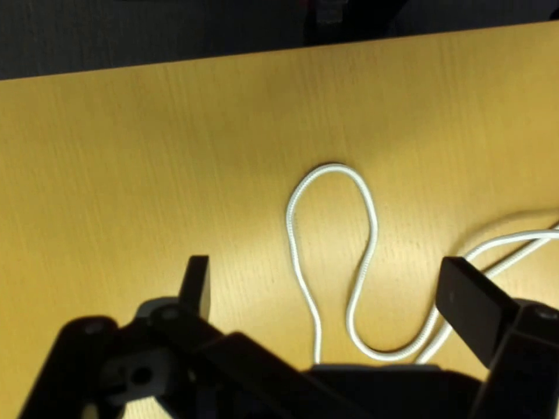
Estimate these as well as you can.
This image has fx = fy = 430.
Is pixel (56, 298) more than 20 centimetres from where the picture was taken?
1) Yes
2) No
1
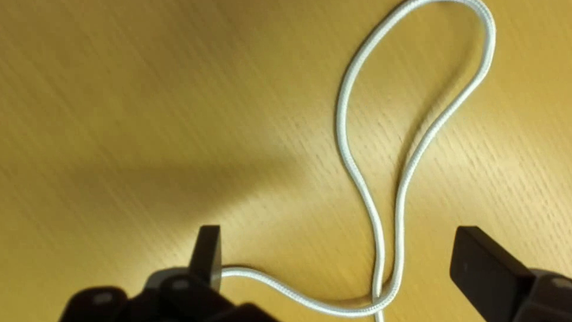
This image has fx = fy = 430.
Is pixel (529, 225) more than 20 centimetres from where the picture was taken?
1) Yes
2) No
1
